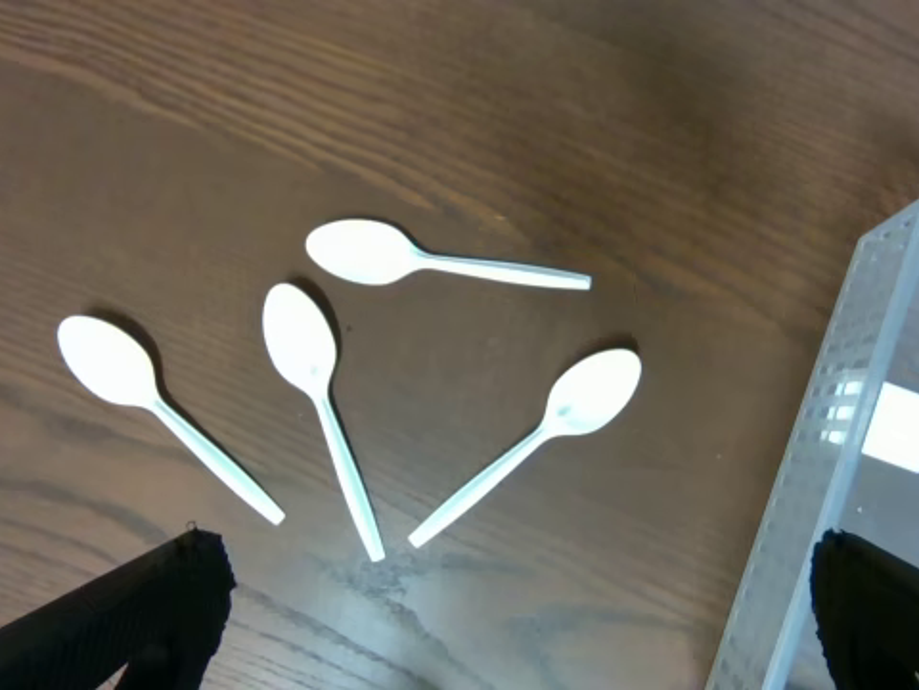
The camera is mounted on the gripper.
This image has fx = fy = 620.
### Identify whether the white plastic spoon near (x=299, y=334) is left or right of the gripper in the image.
It's left for the white plastic spoon near (x=299, y=334).

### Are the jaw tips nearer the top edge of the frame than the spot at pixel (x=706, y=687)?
Yes.

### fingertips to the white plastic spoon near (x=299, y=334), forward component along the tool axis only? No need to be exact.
I'd say 26 cm.

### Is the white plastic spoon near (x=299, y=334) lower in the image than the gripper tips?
No.

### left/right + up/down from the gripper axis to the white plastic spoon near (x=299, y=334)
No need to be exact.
The gripper should go 13 cm to the left and 8 cm down.

